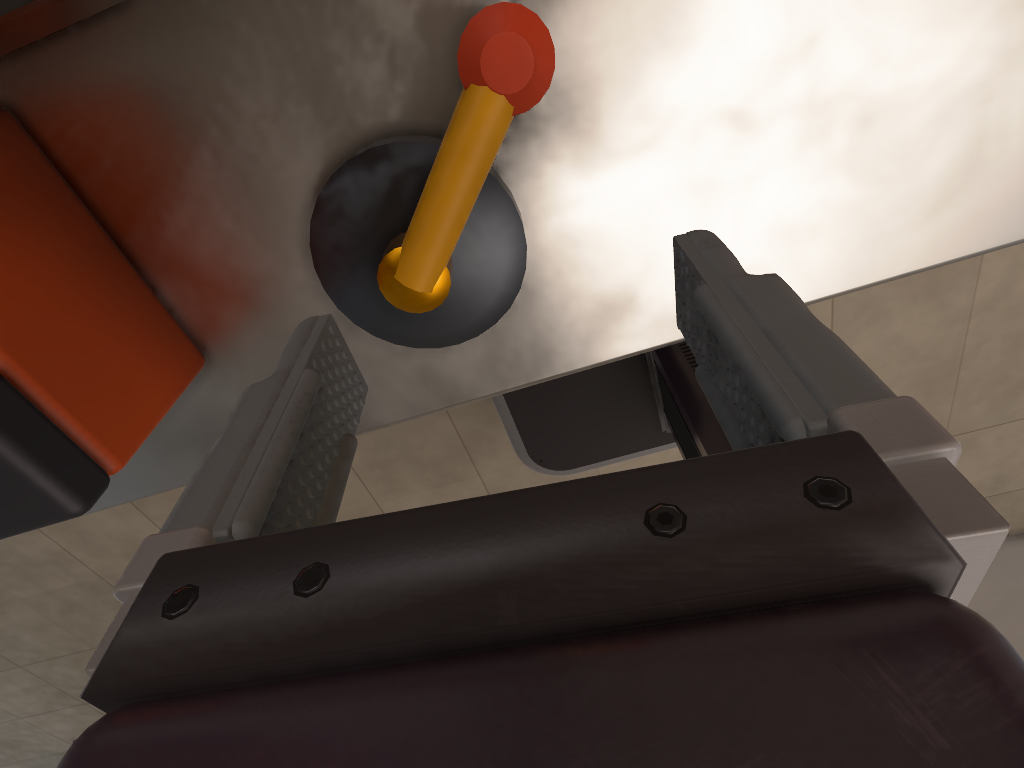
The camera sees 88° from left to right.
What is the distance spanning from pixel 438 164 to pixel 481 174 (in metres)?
0.01

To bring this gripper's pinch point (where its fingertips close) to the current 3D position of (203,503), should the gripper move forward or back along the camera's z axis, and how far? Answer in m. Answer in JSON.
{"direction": "back", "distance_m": 0.057}

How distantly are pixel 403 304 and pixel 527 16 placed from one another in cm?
10.3

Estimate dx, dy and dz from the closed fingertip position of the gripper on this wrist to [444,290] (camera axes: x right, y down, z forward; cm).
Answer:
(-2.5, -1.7, 5.2)

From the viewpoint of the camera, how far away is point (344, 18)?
18.5cm

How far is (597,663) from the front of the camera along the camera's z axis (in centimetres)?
5.0

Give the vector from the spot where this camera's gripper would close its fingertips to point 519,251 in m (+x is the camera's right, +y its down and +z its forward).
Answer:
(0.004, -0.036, 0.069)

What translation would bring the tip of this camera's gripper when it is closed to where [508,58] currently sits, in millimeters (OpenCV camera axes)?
(0, -77, 4)

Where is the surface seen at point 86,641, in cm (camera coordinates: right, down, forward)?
(-151.2, 91.5, 188.5)

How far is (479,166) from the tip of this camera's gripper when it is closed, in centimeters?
5.8

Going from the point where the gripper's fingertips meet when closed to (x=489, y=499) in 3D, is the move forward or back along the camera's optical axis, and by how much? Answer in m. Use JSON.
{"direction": "back", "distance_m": 0.084}

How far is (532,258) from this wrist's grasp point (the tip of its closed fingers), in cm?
9.4

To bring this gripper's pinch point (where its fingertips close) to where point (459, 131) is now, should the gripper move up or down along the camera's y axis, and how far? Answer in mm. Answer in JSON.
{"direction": "up", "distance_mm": 61}

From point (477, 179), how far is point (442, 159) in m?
0.01

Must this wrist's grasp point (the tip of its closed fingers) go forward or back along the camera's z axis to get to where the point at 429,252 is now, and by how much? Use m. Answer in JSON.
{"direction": "forward", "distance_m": 0.037}

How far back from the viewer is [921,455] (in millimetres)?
70

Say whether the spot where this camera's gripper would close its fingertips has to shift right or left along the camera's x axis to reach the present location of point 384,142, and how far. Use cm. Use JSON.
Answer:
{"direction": "left", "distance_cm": 4.7}

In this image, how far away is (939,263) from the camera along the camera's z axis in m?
0.25

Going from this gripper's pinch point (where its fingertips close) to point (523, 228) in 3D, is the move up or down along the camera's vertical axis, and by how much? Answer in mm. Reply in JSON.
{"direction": "up", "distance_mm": 45}

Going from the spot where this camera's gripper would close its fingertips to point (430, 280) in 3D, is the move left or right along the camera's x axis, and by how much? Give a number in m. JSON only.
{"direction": "left", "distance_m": 0.029}
